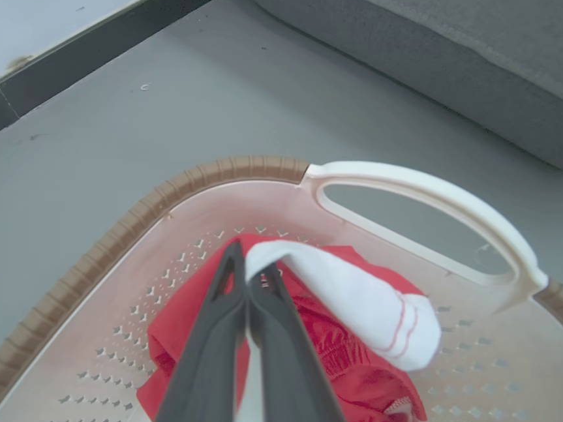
[INFO] depth of the surface at (242, 177): 6.1 inches
[INFO] the surface at (76, 150) ↔ the surface at (145, 267) distance: 9.0 inches
[INFO] additional distance the surface at (214, 12) beyond the surface at (154, 98): 4.1 inches
[INFO] the surface at (68, 134)/the surface at (145, 267) closer to camera: The surface at (145, 267)
[INFO] depth to the surface at (76, 150): 12.4 inches
[INFO] distance between the surface at (68, 134) and the surface at (214, 12): 11.6 inches
[INFO] the surface at (137, 226) z-depth: 5.6 inches
